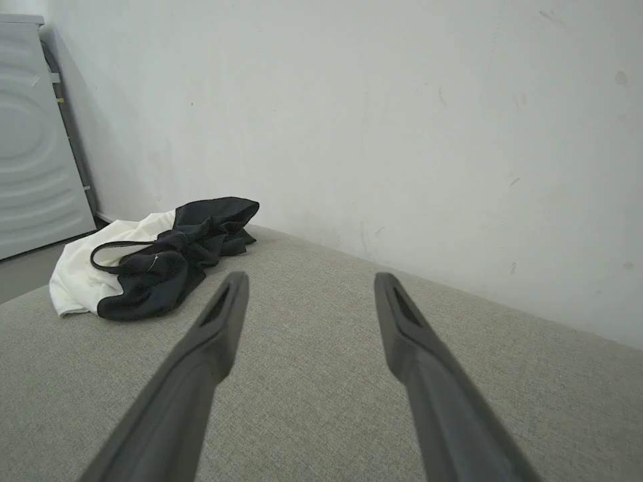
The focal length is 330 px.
sensor-to-surface at (x=41, y=218) distance (centimeters): 133.4
sensor-to-surface at (x=169, y=166) distance (centimeters): 100.8
sensor-to-surface at (x=309, y=363) distance (centimeters): 29.1
sensor-to-surface at (x=41, y=205) distance (centimeters): 132.0
sensor-to-surface at (x=184, y=122) distance (centimeters): 87.4
sensor-to-surface at (x=40, y=93) distance (centimeters): 122.2
lens-to-surface at (x=161, y=335) distance (centimeters): 32.7
measured distance the surface at (x=161, y=335) to the surface at (x=41, y=205) (centimeters): 144.1
